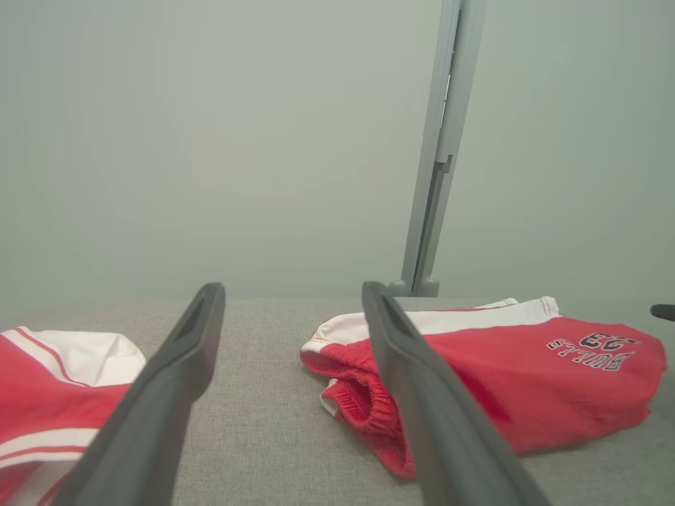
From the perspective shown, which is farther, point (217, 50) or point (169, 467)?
point (217, 50)

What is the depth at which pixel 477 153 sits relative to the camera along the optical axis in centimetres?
69.0

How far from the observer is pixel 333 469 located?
0.671 feet

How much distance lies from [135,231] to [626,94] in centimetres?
95.7

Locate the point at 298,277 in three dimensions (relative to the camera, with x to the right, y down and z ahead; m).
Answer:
(-0.083, 0.054, 0.727)

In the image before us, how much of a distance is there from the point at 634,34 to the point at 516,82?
0.711 ft

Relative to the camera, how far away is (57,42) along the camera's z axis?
50.6 cm

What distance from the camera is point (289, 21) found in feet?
1.81

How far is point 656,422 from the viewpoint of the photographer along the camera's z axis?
25.9 centimetres

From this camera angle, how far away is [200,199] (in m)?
0.64

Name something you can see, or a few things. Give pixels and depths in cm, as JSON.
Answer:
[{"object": "shorts", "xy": [552, 380], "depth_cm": 22.3}, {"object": "grey post", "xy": [433, 176], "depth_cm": 69.9}]

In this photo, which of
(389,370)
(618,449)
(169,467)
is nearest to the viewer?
(169,467)

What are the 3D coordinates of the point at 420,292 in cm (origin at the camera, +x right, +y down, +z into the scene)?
(18.3, 9.0, 79.4)

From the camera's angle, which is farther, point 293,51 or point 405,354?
point 293,51

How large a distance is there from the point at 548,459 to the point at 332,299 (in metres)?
0.26

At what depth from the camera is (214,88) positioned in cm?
57.2

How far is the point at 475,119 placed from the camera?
0.66 meters

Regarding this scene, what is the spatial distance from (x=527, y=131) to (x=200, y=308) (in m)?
0.75
